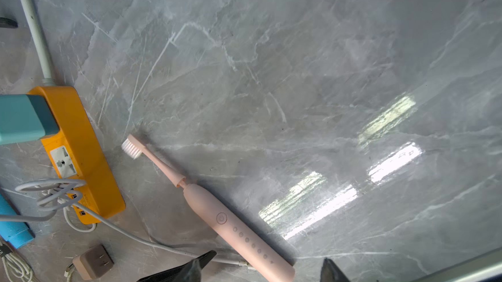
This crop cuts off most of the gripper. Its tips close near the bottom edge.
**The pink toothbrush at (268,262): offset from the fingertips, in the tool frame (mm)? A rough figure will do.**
Go 6 mm to the right, 79 mm down and 64 mm forward.

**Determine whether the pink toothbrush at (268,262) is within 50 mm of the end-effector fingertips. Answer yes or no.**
No

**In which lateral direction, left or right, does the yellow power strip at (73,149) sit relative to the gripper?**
My answer: left.

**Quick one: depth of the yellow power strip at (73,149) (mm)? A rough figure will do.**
Somewhere near 222 mm.

